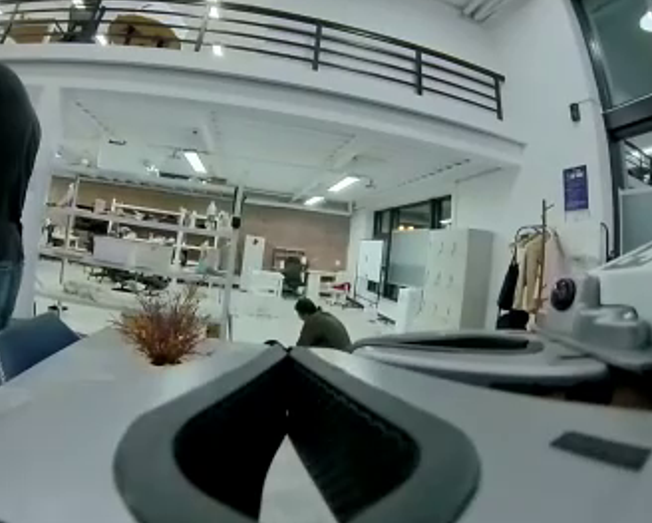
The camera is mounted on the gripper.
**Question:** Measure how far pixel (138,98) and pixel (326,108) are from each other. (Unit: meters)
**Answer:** About 1.87 m apart.

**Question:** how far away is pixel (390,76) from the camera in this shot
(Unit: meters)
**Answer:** Pixel (390,76) sits about 2.94 m away.

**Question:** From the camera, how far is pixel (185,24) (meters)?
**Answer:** The depth is 2.36 m.

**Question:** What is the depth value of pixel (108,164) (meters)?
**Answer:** 2.12 m, roughly.

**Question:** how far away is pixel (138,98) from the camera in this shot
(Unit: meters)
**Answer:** The depth is 2.27 m.

